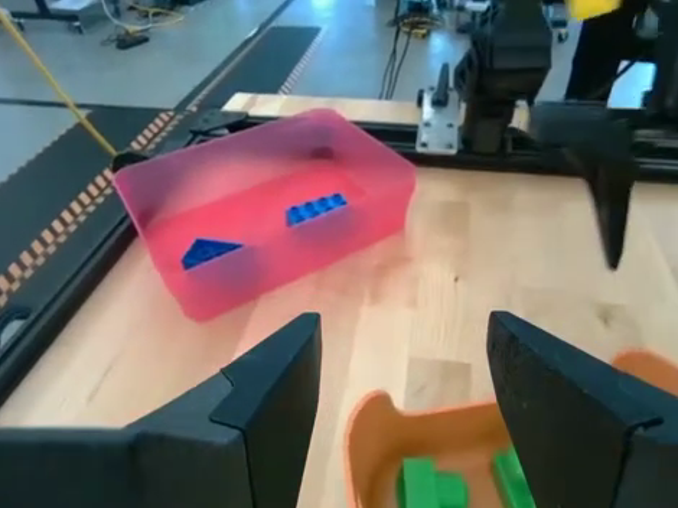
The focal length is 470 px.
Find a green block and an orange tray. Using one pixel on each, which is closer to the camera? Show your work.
Green block: pixel (430, 489), depth ≈ 26.5 cm
Orange tray: pixel (459, 435), depth ≈ 29.9 cm
Compare the depths: 26.5 < 29.9
Closer: green block
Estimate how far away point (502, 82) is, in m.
0.495
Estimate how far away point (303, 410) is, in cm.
8.7
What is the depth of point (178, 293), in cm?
37.0
